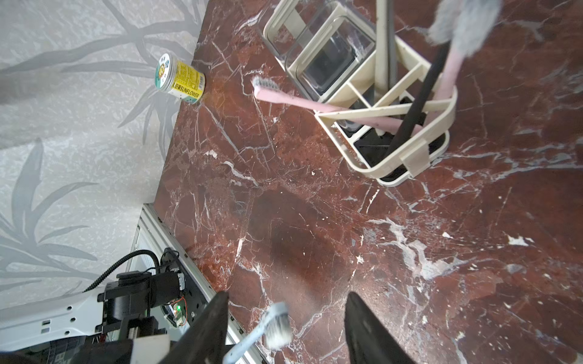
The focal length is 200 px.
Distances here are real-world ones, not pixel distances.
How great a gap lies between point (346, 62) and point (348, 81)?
12.9 centimetres

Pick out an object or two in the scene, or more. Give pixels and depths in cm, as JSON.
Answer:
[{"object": "pink toothbrush", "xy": [277, 95], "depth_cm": 16.3}, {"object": "cream-handled brush", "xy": [383, 47], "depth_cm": 14.8}, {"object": "grey-bristled pink brush", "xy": [451, 72], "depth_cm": 10.9}]

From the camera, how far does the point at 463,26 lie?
6.6cm

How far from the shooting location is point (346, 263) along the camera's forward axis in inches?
10.68

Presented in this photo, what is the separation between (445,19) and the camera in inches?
3.20

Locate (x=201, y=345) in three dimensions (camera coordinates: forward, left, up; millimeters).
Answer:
(66, 27, -49)

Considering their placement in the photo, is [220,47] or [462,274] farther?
[220,47]

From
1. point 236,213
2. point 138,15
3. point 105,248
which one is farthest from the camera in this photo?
point 105,248

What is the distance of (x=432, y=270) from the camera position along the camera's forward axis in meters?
0.218

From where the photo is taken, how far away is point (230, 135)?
442mm

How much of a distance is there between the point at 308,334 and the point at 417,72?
31.8cm

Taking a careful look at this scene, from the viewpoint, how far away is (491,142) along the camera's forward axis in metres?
0.200

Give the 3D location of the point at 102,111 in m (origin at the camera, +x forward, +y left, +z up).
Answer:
(0.523, 0.464, 0.172)

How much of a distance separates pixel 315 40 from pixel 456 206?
0.713ft

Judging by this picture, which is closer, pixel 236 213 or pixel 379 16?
pixel 379 16

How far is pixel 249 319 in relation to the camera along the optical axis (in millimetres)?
362

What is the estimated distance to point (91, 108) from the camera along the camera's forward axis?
1.665 feet

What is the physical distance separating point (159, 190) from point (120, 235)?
0.208 meters
